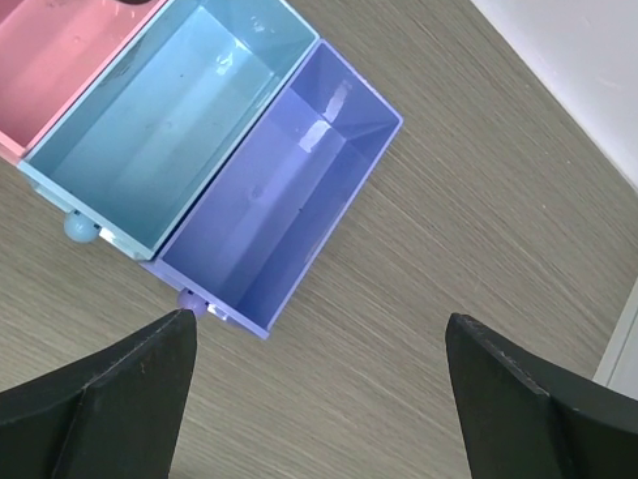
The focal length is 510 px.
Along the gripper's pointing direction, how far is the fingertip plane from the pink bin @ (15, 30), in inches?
8.3
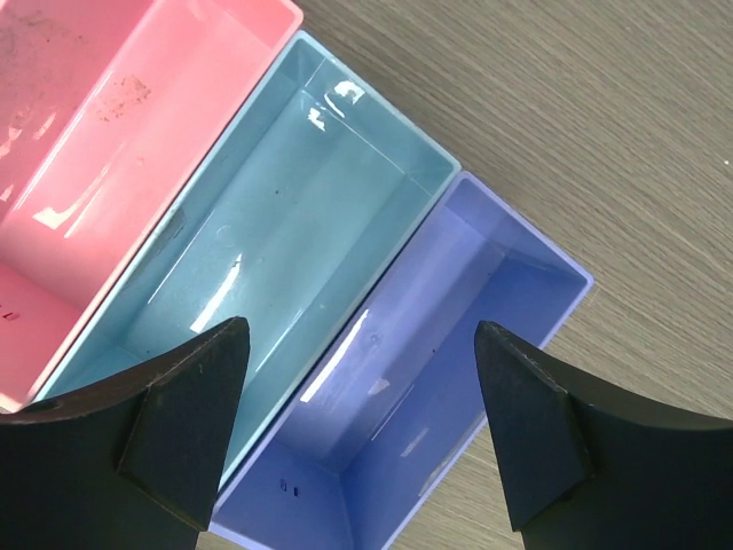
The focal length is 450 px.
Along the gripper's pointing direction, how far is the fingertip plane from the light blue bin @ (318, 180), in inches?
3.9
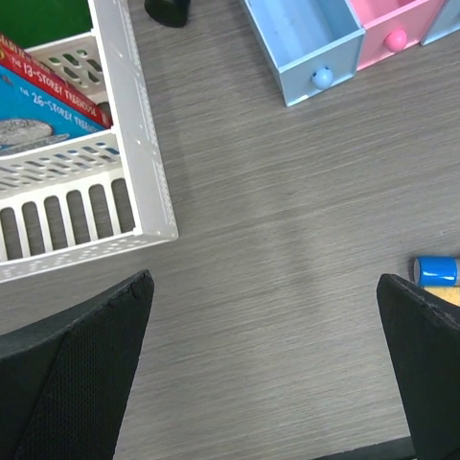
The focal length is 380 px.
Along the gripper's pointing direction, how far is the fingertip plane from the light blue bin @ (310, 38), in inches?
11.9
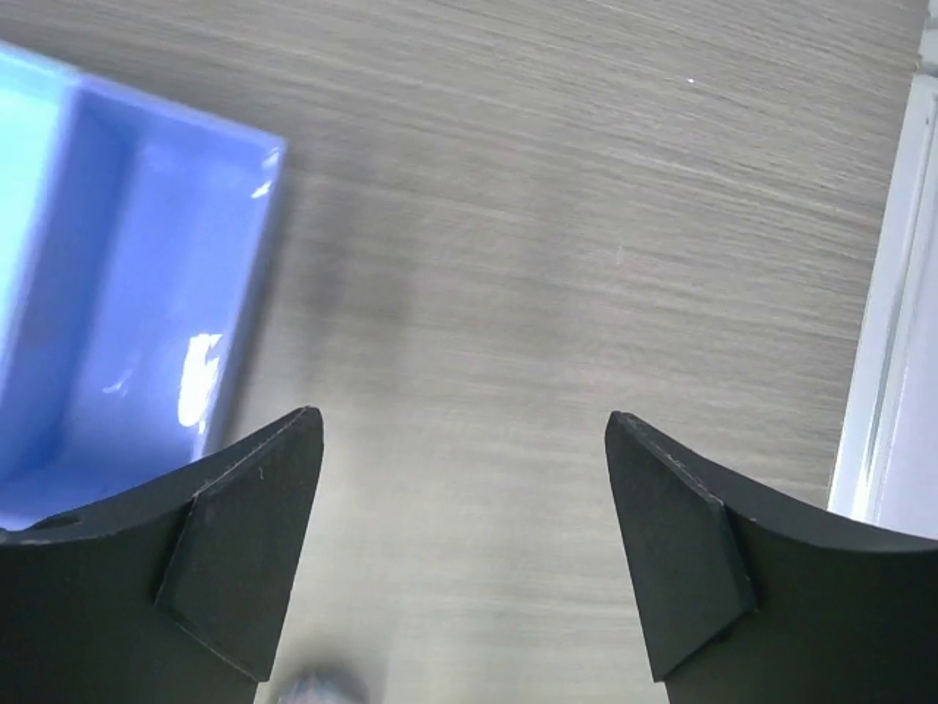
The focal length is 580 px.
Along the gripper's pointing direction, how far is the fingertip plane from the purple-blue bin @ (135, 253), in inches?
4.9
